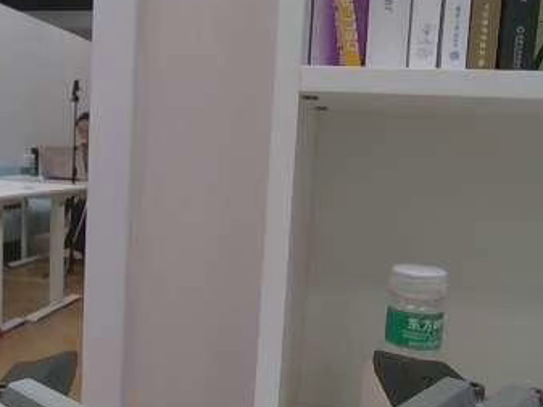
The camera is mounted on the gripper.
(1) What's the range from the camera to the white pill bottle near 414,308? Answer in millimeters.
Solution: 473 millimeters
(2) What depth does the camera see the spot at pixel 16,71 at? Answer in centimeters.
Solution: 563.4 centimeters
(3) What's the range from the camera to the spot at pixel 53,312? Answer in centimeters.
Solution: 360.4 centimeters
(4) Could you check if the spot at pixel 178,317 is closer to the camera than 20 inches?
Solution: no
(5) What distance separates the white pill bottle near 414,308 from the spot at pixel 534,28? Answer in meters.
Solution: 0.219 meters
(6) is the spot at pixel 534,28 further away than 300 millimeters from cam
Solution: yes
